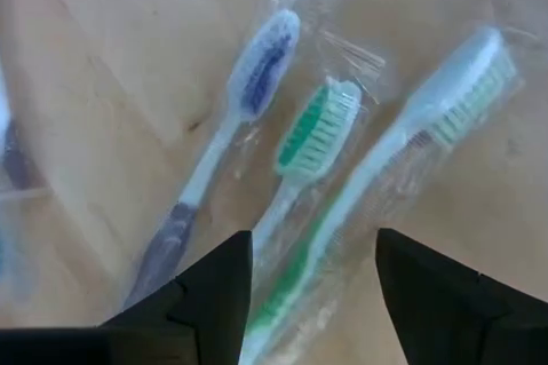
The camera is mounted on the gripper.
vertical gripper-frame offset to the toothbrush @ (263, 62) (cm)? Say it as you would aloud.

up: five centimetres

How far is it, along the gripper's heading, from the fingertips to the toothbrush @ (263, 62) (cm)? Say it as you would aloud.

two centimetres

